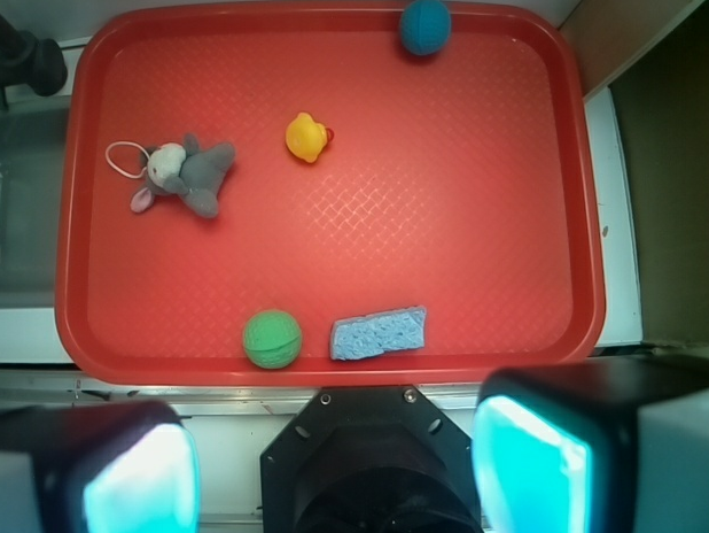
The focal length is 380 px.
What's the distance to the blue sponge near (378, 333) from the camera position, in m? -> Roughly 0.258 meters from the viewpoint.
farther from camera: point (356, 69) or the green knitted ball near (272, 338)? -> Point (356, 69) is further.
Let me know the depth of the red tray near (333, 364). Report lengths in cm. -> 26.5 centimeters or so.
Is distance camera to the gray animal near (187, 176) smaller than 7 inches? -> No.
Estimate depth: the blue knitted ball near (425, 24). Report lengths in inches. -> Roughly 11.0 inches from the viewpoint.
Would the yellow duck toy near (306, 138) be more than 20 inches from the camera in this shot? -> No.
